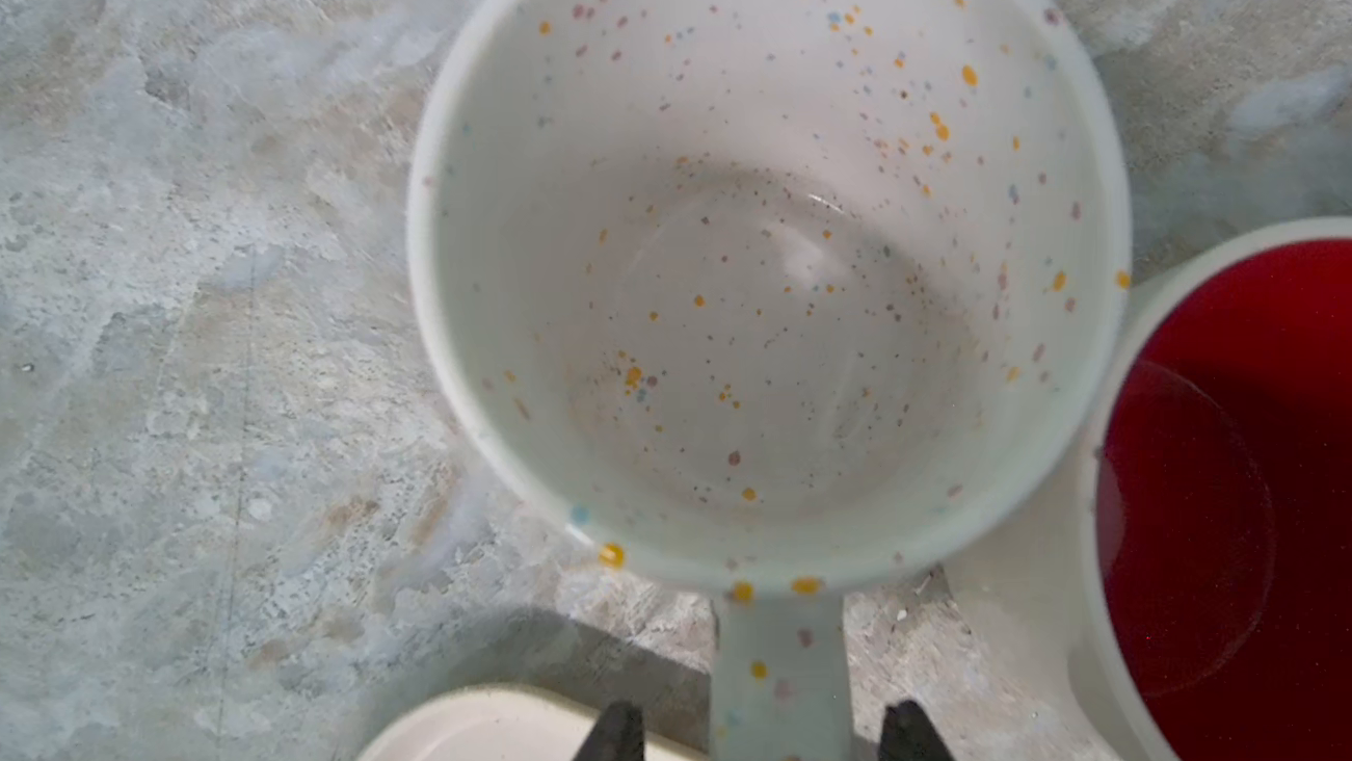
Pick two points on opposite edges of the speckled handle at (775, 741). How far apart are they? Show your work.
Physical size ≈ 1.7 cm
Opposite edges: (710, 744), (851, 738)
Size in the image = √((851 − 710)² + (744 − 738)²) = 141 px
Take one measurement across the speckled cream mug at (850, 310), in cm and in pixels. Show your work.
Physical size ≈ 8.2 cm
Opposite edges: (525, 498), (1119, 156)
Size in the image = √((1119 − 525)² + (498 − 156)²) = 685 px
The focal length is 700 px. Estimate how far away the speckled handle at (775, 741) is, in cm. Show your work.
Distance = focal length × physical size ÷ size in the image = 700 × 1.7 ÷ 141 = 8.4 cm
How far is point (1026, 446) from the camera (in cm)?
8.4
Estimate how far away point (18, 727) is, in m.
0.160
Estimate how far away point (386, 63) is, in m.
0.192
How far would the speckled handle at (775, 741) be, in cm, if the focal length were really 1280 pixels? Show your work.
Distance = focal length × physical size ÷ size in the image = 1280 × 1.7 ÷ 141 = 15.4 cm
